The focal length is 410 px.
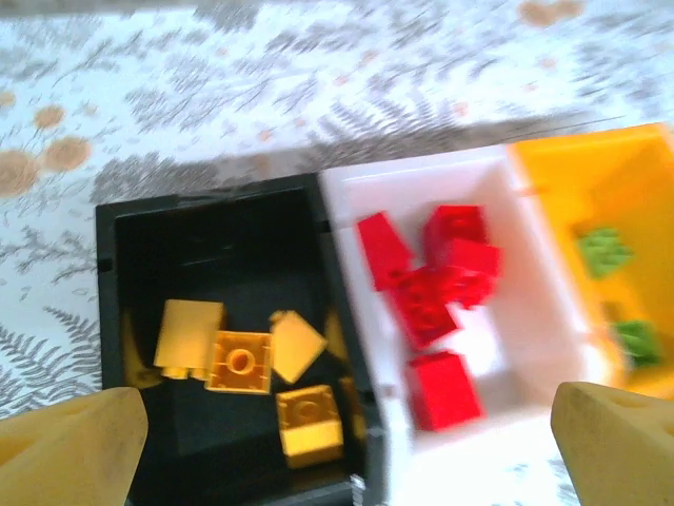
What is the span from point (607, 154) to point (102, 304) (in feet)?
1.057

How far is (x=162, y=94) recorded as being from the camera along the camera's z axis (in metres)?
0.334

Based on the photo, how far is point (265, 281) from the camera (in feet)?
0.930

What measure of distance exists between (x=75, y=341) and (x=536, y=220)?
293mm

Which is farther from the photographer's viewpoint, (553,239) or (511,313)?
(511,313)

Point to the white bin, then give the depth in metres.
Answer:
(421, 174), 0.246 metres

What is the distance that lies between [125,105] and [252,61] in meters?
0.111

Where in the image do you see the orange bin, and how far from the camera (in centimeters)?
(590, 174), 30.4 centimeters

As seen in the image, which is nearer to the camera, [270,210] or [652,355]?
[270,210]

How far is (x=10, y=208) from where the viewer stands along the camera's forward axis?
0.285 m

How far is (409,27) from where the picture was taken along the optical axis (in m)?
0.394

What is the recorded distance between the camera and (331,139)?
336mm

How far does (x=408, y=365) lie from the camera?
257mm

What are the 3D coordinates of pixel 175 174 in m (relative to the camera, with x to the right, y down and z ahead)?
(-0.125, -0.060, 0.309)

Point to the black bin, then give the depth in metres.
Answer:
(243,237), 0.267 metres

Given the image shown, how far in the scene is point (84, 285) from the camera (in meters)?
0.272

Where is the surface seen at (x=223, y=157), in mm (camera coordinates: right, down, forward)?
(-91, -75, 319)

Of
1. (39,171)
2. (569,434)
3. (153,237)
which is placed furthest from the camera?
(39,171)

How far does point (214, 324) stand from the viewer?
0.779 ft

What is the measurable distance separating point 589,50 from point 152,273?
0.458 m
